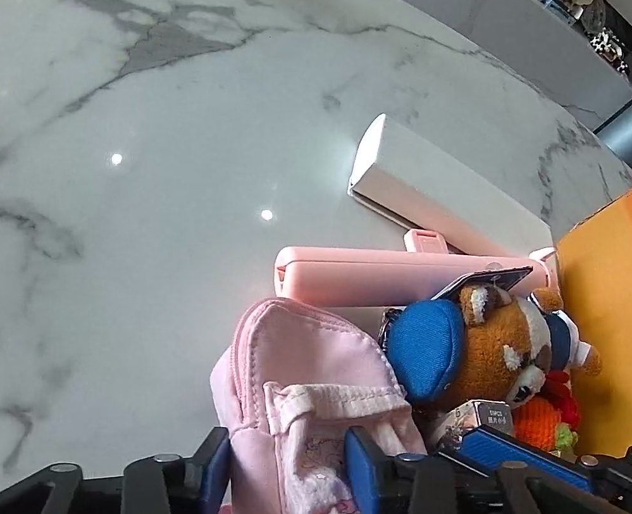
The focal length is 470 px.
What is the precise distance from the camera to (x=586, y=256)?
29.0 cm

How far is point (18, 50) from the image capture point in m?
0.25

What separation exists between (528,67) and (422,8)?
1.451 ft

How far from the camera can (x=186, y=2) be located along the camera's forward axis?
1.149 ft

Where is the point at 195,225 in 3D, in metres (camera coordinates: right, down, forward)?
(-0.065, -0.018, 0.248)

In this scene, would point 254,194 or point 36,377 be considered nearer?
point 36,377

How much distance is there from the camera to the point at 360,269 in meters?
0.21

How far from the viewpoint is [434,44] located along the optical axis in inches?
20.11

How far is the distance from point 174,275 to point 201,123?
112mm

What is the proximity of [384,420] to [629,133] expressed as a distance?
177.5 centimetres

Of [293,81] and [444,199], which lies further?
[293,81]

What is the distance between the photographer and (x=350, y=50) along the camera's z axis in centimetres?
41.1

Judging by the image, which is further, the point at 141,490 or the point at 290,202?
the point at 290,202

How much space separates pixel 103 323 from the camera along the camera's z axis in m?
0.20

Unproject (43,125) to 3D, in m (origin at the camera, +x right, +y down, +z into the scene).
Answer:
(-0.158, -0.083, 0.235)

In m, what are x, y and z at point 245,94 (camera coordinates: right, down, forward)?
(-0.048, -0.117, 0.317)

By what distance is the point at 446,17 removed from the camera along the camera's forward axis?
1463 millimetres

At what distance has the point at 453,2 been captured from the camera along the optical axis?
141.2cm

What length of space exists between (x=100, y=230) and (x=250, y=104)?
14.6 centimetres

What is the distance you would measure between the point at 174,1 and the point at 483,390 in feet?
1.22

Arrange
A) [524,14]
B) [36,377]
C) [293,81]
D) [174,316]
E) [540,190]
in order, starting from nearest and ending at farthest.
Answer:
[36,377] → [174,316] → [293,81] → [540,190] → [524,14]

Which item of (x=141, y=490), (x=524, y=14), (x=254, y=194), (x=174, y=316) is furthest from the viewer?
(x=524, y=14)
